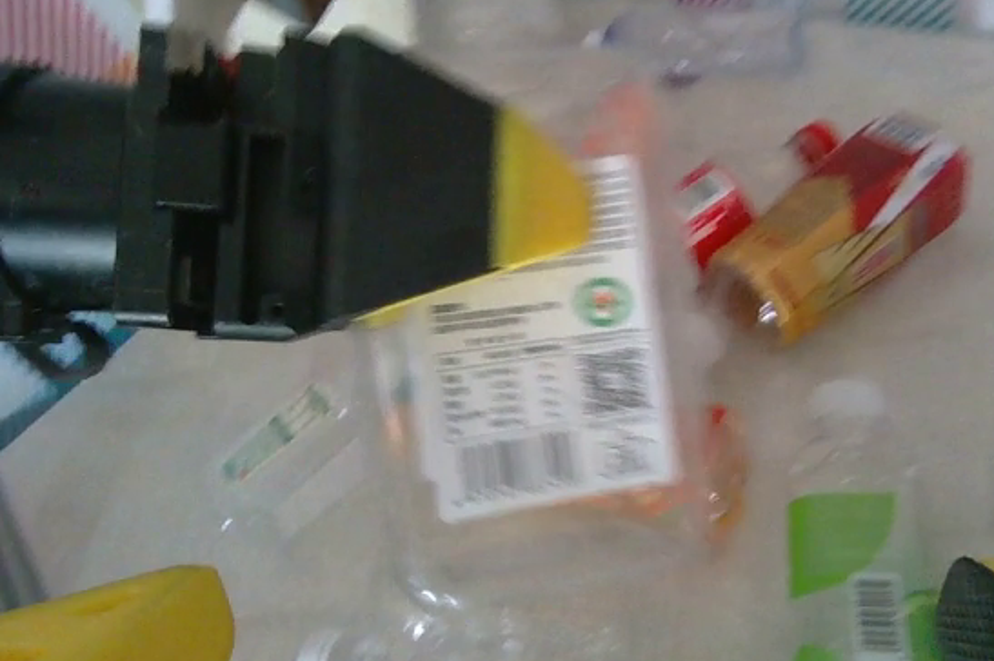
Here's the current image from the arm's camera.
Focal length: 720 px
What gripper opening do I need for the green label at (845, 547)? Answer in metres. Answer in JSON. -> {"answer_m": 0.04}
Camera distance of the green label at (845, 547)? Answer in metres. Answer in JSON. -> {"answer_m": 0.27}
closer to camera: the white barcode label at (546, 347) or the crushed red-and-gold bottle at (845, 229)? Answer in JSON. -> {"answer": "white barcode label"}
